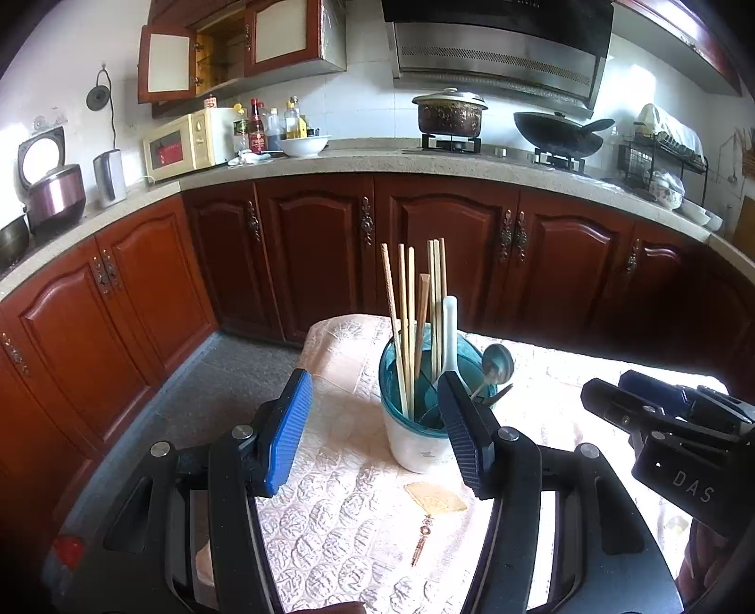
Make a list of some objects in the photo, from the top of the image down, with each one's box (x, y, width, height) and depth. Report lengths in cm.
brown cooking pot: [412, 88, 76, 50]; 71.6 cm
cream microwave oven: [143, 108, 96, 73]; 95.4 cm
black wok: [514, 112, 101, 46]; 65.4 cm
white bowl: [280, 136, 50, 21]; 83.4 cm
wooden chopstick: [414, 273, 16, 107]; 28.9 cm
white spoon: [441, 296, 30, 98]; 28.8 cm
metal spoon: [470, 344, 42, 55]; 25.7 cm

